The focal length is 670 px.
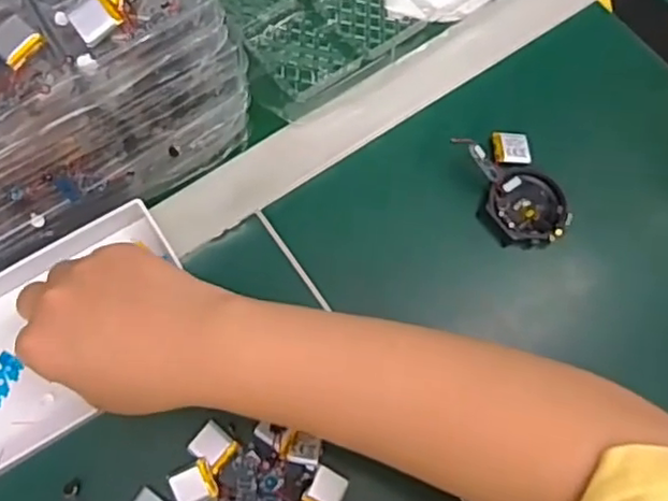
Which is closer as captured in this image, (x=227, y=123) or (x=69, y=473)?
(x=69, y=473)

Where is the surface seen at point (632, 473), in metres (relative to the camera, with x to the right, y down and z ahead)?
(0.113, 0.085, 0.287)

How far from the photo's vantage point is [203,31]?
324 millimetres

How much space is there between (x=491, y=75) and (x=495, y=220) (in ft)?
0.359

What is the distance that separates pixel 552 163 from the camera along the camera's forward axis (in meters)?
0.470

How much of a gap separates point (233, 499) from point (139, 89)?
22.8 cm

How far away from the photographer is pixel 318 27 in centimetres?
46.7

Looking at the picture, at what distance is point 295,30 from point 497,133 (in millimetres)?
154

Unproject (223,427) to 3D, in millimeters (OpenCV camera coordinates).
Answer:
(-66, 100, 390)

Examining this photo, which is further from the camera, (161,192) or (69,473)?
(161,192)

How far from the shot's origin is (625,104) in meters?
0.492

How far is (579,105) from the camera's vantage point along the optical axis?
0.489 meters

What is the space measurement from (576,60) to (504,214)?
136 mm

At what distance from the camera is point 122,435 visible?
1.237ft

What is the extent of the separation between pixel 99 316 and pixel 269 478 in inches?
5.61

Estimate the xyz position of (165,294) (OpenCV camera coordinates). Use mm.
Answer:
(-80, 20, 307)

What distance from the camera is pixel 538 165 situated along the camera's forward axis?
467 millimetres

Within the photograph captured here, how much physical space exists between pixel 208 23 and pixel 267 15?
154 millimetres

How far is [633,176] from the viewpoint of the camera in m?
0.475

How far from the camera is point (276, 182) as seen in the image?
440mm
